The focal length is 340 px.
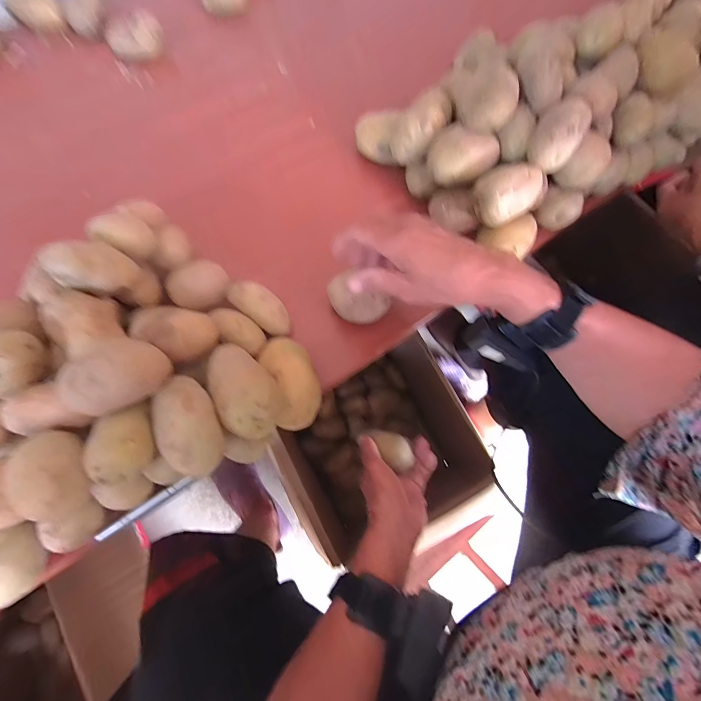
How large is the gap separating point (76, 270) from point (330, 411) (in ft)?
1.454

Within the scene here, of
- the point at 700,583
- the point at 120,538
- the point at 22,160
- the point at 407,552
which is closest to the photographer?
the point at 700,583

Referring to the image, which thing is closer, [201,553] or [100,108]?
[201,553]

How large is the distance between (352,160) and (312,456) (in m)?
0.513

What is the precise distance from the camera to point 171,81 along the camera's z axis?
513mm

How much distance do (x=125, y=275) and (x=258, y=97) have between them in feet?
1.230

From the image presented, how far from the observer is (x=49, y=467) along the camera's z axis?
0.821 feet

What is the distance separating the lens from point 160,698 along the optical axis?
26.8 centimetres

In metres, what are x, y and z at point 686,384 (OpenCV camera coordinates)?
(0.259, 0.026, 0.259)

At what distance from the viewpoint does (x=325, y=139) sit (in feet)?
1.586

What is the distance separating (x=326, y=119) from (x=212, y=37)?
25.0cm

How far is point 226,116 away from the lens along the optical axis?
0.499 metres

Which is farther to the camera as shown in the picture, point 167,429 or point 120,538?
point 120,538

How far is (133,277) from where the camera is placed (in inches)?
12.95

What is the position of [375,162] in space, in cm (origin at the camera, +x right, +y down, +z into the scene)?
(3.5, -25.7, 46.0)

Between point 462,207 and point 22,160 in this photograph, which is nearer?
point 462,207

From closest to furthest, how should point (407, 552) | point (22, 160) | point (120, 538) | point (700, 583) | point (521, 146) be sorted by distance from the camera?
1. point (700, 583)
2. point (407, 552)
3. point (521, 146)
4. point (22, 160)
5. point (120, 538)

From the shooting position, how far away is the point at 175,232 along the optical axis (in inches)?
14.33

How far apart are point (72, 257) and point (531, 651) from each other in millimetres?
479

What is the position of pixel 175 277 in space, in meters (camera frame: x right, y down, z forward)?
(-0.188, -0.078, 0.360)

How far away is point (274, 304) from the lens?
36.4 cm

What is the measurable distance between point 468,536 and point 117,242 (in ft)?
2.476

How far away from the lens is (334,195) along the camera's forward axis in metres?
0.459
